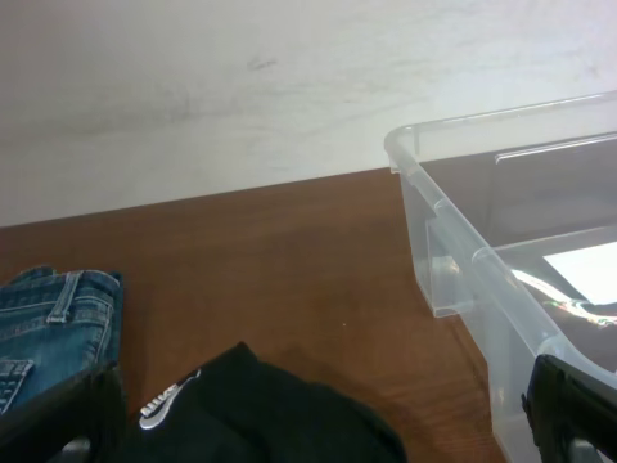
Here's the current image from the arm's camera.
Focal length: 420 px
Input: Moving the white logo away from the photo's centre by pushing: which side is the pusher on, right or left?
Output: right
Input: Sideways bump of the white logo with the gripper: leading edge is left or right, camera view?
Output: left
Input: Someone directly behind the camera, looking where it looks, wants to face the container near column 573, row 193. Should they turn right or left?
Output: right
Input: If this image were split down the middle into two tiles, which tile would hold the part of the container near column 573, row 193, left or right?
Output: right
